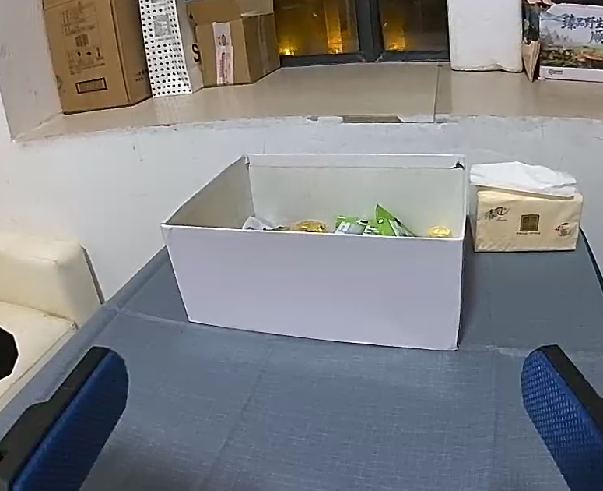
> Need depth of the surface at (x=89, y=203) from the camera. Measure in centimeters. No need to be exact.
The camera is separated from the surface at (x=89, y=203) by 95 cm.
> What's the distance to the surface at (x=115, y=266) from the camera position? Measure in centimeters. No need to be exact.
Looking through the camera, the surface at (x=115, y=266) is about 102 cm away.
> Guess how far the surface at (x=233, y=111) is from the lens. Measure in centimeters. No need to be exact.
The surface at (x=233, y=111) is at a depth of 83 cm.
> So how far away from us is the surface at (x=336, y=450) in this picture? Measure in centimeters. No need to be exact.
From the lens, the surface at (x=336, y=450) is about 35 cm away.
> Of the surface at (x=324, y=25) and the surface at (x=98, y=135), which lies nearer to the camera?
When the surface at (x=324, y=25) and the surface at (x=98, y=135) are compared by distance to the camera, the closer is the surface at (x=98, y=135).
> More than 60 cm between the camera and the surface at (x=234, y=38)? True or false?
true
